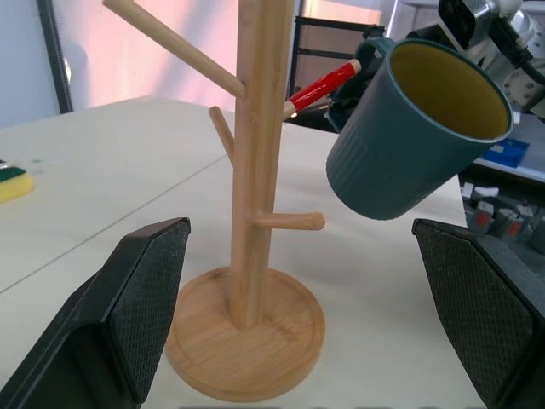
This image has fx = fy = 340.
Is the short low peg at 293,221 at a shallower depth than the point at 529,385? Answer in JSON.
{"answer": false}
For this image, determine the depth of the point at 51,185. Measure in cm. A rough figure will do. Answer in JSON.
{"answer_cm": 44}
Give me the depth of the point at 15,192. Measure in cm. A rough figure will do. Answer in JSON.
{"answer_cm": 40}
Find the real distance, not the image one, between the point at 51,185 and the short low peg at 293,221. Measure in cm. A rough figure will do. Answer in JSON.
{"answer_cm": 40}
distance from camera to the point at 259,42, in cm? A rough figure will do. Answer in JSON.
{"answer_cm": 16}
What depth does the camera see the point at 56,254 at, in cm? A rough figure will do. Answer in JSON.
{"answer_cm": 32}
